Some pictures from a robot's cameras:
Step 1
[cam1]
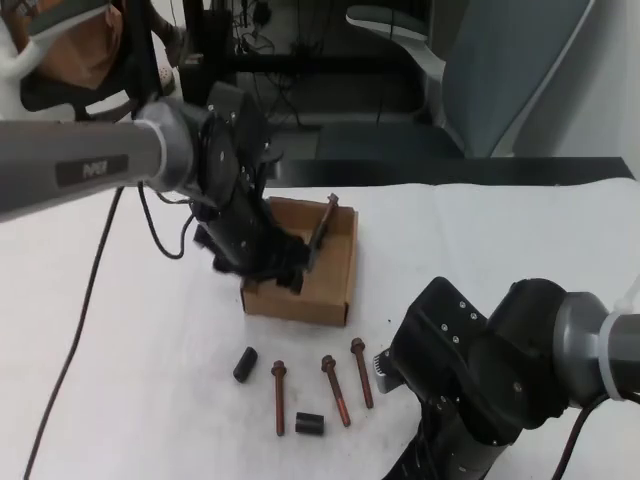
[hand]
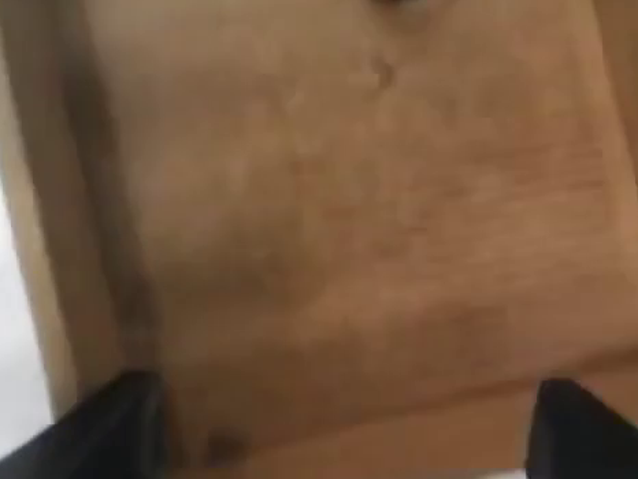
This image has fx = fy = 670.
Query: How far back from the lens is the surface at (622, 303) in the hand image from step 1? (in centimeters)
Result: 17.9
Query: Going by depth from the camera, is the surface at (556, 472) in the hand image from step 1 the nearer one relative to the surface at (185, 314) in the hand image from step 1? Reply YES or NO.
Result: YES
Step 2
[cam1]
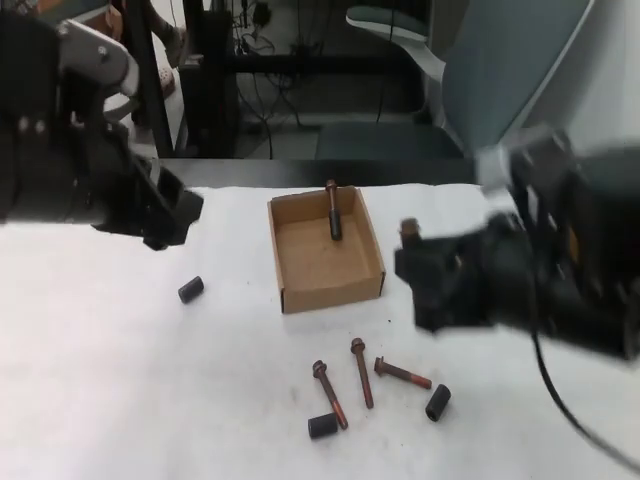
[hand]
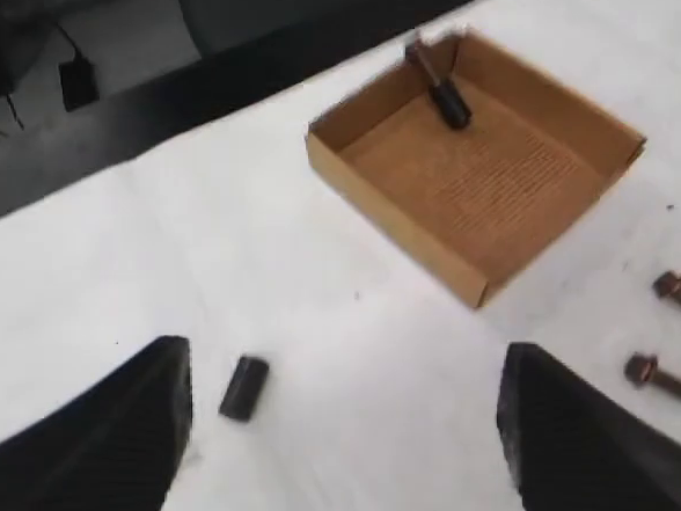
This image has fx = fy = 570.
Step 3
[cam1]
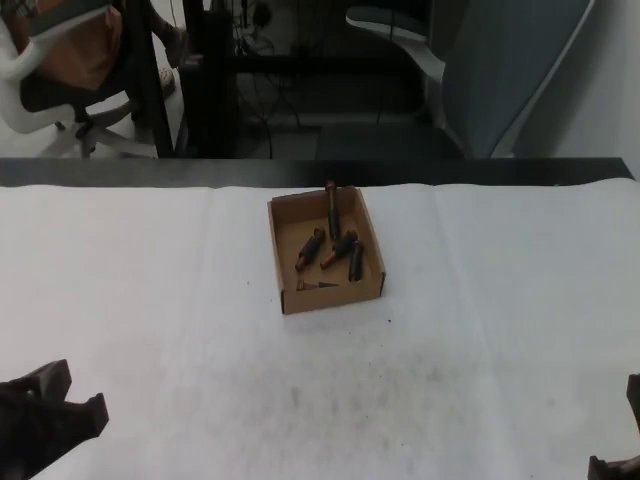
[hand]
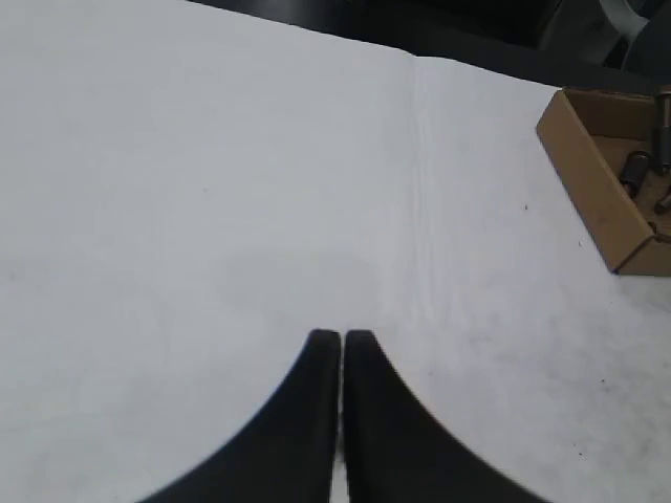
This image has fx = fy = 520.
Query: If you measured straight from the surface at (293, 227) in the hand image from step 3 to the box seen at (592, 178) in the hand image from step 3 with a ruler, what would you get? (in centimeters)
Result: 21.8
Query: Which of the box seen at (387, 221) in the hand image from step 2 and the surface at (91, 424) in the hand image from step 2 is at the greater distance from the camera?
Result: box seen at (387, 221) in the hand image from step 2
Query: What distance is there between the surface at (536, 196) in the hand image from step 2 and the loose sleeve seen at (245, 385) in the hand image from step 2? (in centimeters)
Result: 22.7
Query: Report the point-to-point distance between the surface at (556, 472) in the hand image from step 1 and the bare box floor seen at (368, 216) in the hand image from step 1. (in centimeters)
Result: 8.2
